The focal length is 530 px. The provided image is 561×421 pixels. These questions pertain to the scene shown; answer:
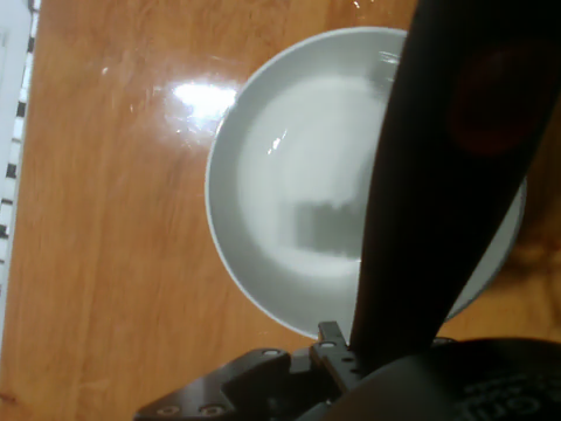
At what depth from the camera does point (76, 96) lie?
372 mm

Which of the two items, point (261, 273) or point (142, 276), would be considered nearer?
point (261, 273)

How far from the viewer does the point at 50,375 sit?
41.4 centimetres

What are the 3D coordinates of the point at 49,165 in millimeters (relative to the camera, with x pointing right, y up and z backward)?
(-167, 33, -382)

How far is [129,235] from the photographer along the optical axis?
0.392 metres

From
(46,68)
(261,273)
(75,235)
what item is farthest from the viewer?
(75,235)

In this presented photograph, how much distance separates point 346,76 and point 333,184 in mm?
75

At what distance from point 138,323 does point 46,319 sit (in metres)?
0.071

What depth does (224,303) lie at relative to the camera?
15.88 inches

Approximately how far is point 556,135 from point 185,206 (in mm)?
271

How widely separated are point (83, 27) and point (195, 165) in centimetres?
12.0

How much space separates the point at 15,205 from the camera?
15.29 inches

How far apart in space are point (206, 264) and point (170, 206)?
52mm

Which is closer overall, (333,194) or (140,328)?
(333,194)

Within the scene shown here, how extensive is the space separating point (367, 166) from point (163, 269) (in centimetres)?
17.0

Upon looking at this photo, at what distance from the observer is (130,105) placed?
373mm

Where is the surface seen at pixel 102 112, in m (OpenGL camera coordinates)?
(-0.126, 0.069, -0.374)

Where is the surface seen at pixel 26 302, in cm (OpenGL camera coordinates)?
(-19.4, -7.0, -40.2)

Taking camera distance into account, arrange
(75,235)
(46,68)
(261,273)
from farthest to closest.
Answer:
1. (75,235)
2. (46,68)
3. (261,273)

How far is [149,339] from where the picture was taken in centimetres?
40.9

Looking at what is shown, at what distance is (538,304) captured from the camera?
0.404 m

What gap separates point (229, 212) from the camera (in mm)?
334
